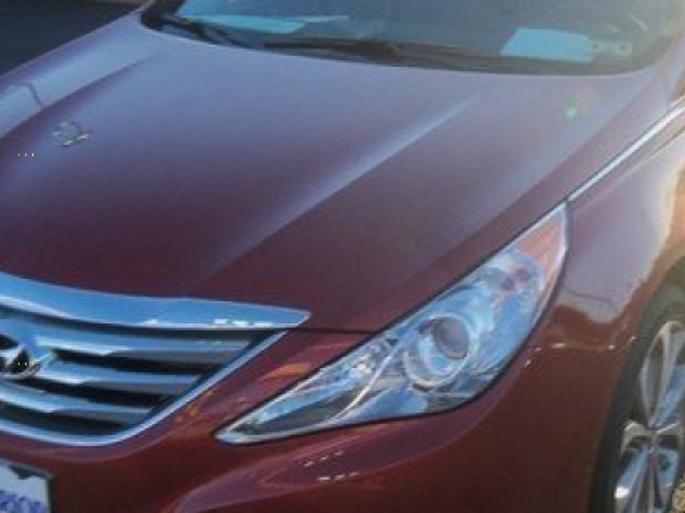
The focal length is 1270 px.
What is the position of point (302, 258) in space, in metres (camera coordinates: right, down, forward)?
(-0.08, 0.00, 2.43)

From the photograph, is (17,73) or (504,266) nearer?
(504,266)

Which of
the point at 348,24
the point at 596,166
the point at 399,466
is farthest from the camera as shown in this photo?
the point at 348,24

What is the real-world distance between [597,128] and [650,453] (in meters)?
0.75

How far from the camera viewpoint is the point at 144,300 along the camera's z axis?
7.79 ft

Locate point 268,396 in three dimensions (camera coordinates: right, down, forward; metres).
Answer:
(-0.13, 0.25, 2.28)

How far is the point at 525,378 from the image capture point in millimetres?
2368

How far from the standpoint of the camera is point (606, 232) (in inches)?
102

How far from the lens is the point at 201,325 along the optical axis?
91.8 inches

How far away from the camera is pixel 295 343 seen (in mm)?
2303

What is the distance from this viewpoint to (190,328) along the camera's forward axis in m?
2.33

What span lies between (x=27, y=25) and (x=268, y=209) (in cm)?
827

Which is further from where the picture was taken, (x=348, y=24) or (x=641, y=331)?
(x=348, y=24)

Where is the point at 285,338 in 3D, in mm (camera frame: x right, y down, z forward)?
(-102, 147, 2314)

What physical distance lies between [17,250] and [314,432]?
0.73m

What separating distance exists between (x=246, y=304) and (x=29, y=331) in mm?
414

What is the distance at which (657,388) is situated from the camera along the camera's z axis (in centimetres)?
285

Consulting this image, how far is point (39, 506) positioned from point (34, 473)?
0.06 m

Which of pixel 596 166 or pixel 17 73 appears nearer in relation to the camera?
pixel 596 166

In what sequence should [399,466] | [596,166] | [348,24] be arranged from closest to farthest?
[399,466] → [596,166] → [348,24]

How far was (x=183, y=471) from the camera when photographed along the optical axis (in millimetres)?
2284

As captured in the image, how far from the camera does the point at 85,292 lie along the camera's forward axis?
242cm

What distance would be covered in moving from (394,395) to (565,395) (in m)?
0.37
